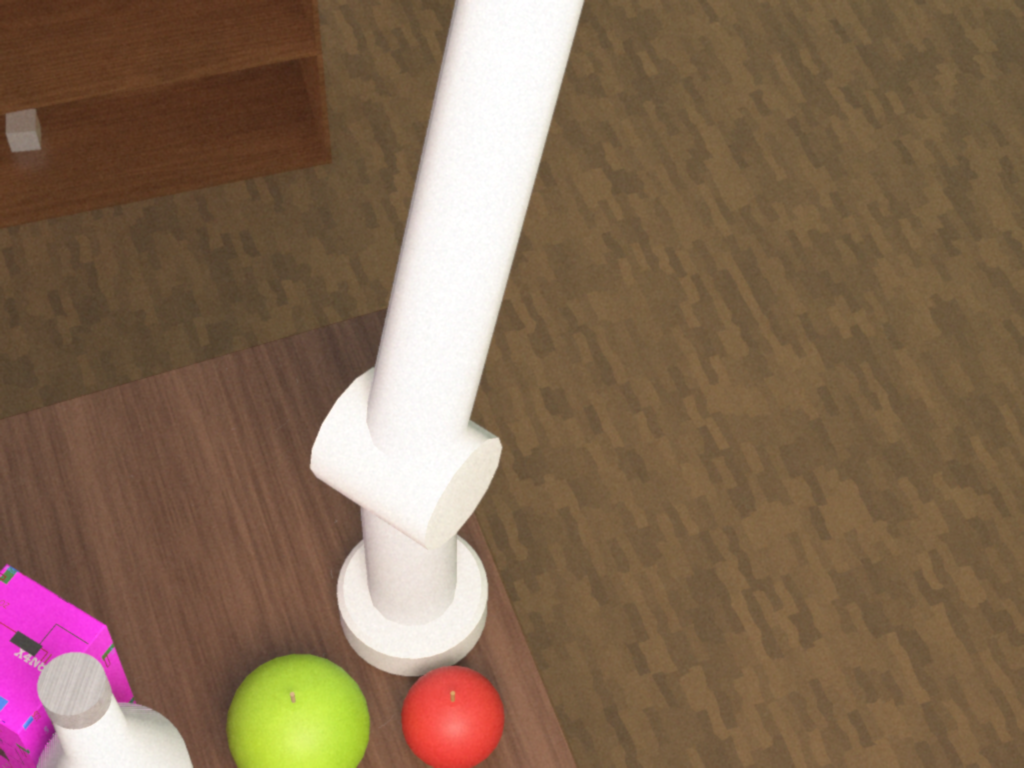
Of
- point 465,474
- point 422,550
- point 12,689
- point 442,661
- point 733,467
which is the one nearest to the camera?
point 12,689

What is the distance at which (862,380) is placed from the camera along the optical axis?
2.158m

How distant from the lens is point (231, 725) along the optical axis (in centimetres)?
107.0

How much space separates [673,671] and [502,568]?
0.711 ft

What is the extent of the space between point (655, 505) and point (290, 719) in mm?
1053

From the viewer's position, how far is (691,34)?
243.7 cm

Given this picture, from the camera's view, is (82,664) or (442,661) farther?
(442,661)

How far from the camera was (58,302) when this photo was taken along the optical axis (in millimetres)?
2187

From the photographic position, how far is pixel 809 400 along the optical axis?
7.027 feet

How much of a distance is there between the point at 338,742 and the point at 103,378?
45.55 inches

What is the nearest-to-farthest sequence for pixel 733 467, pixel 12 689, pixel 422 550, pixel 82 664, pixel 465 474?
pixel 82 664 < pixel 12 689 < pixel 465 474 < pixel 422 550 < pixel 733 467

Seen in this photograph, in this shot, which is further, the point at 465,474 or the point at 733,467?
the point at 733,467

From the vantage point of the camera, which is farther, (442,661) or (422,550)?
(442,661)

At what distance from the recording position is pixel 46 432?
4.053 feet

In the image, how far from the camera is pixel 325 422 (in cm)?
98.5

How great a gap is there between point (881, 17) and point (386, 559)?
1621 mm

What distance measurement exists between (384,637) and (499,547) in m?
0.909

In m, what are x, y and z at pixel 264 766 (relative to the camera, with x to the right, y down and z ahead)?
(-0.141, 0.218, 1.055)

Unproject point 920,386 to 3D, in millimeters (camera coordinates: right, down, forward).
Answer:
(476, 3, 2156)

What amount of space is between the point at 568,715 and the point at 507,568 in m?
0.181

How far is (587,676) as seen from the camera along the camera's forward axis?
6.410 feet

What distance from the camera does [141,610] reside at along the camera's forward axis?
1.169m

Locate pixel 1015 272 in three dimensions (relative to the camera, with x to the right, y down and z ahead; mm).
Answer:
(611, -135, 2246)
